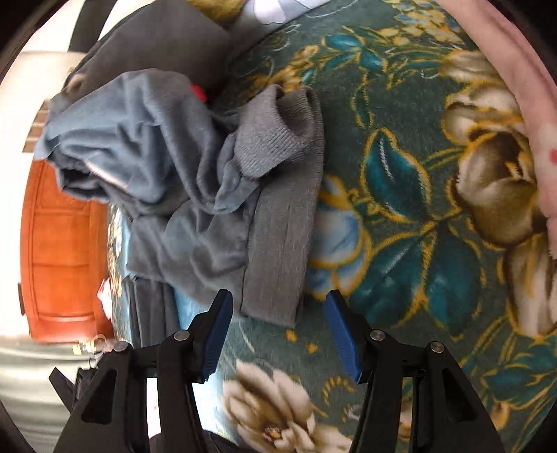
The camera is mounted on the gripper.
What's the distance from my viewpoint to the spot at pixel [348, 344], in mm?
69 mm
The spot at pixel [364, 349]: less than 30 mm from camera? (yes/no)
no
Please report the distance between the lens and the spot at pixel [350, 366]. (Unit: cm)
6.2 cm
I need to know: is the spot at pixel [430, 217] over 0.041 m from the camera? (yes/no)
yes
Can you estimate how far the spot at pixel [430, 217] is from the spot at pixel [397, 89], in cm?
7.2 cm
